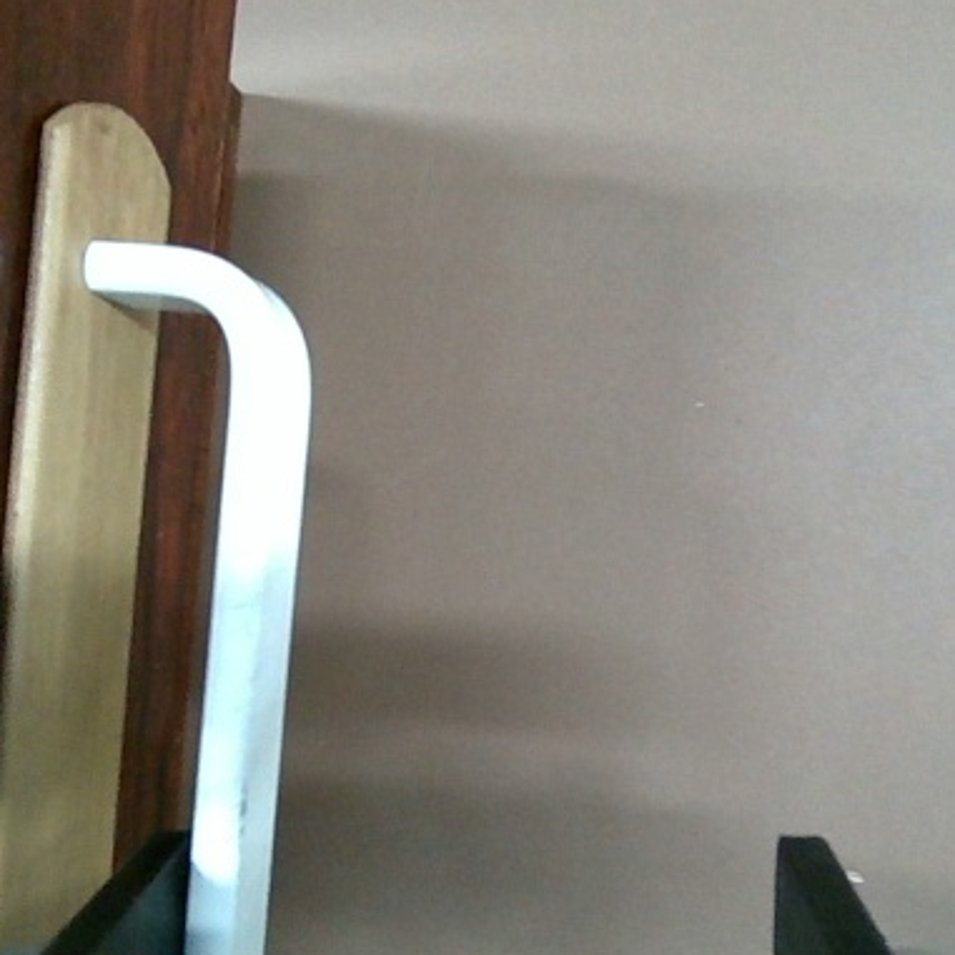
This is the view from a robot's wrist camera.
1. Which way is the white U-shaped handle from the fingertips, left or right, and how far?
0.052 metres to the left.
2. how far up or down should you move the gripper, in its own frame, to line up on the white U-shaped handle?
0.100 metres up.
